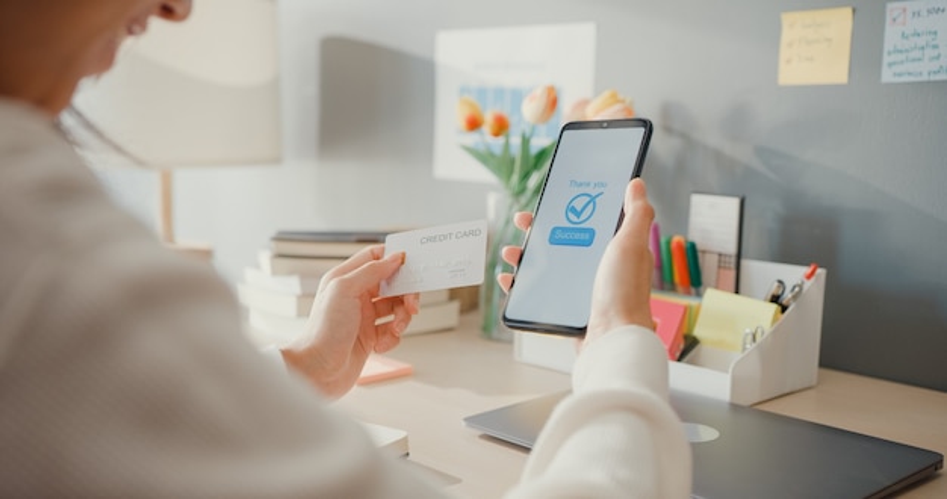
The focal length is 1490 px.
The smartphone at <575, 224>, length end to end? I need it in meters.
0.18

How far apart, point to point, are the yellow sticky note at <731, 318> and the glass vase at <498, 263>? I need it in meters.
0.29

The white credit card at <437, 257>: how long? I need it in meters.
0.09

real length of the white desk organizer at <722, 366>? I need it in meters.
0.25

Can you estimate how wide the smartphone at <575, 224> actually is? I need it in meters.
0.06

the smartphone at <575, 224> vs the glass vase at <498, 263>, which is further away
glass vase

What's the actual width across the yellow sticky note at <731, 318>? I need it in meters.
0.07

